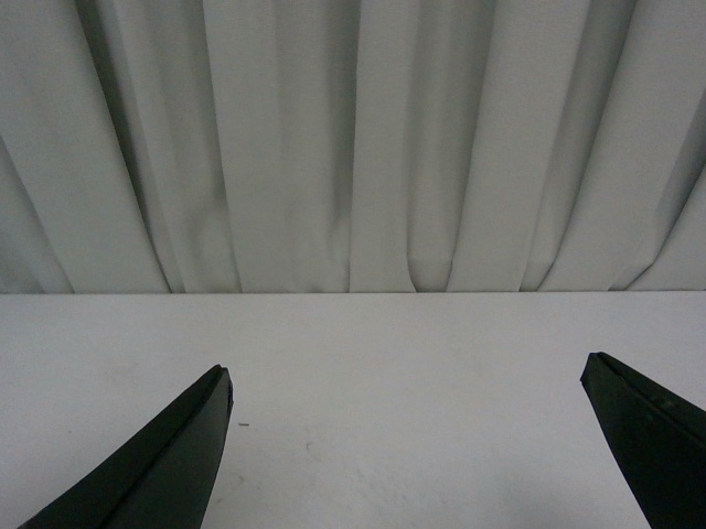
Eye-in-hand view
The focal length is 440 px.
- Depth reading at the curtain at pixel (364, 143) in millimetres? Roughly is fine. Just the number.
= 421
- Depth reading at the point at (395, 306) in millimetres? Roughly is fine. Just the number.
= 556
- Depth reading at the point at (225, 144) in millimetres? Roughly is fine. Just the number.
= 430
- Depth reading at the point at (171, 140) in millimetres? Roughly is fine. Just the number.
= 442
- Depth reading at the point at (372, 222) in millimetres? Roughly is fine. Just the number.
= 477
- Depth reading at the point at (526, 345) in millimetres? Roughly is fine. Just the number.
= 494
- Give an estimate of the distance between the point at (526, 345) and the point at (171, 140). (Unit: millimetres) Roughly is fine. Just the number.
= 440
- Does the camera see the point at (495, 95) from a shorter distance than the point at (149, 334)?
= yes
